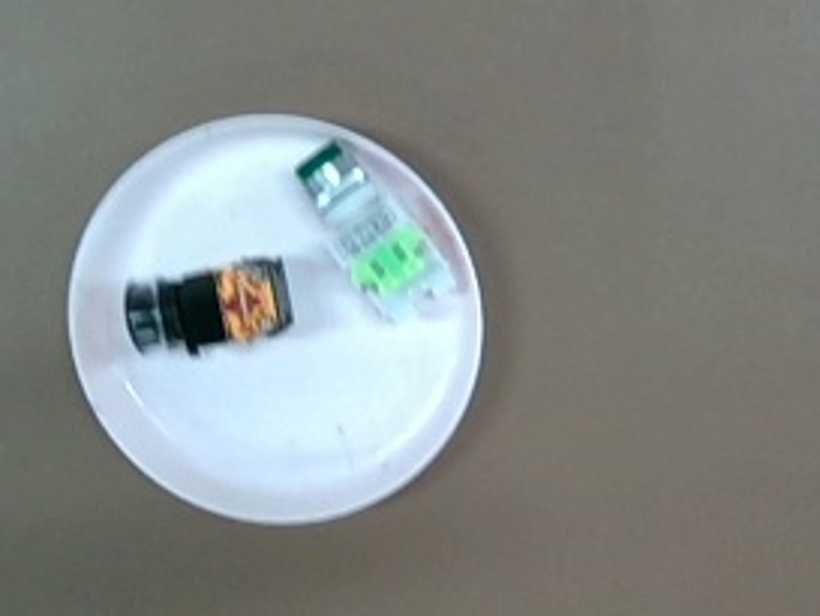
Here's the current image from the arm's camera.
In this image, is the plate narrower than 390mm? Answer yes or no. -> yes
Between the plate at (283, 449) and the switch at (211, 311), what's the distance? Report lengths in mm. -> 79
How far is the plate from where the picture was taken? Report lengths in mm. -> 552
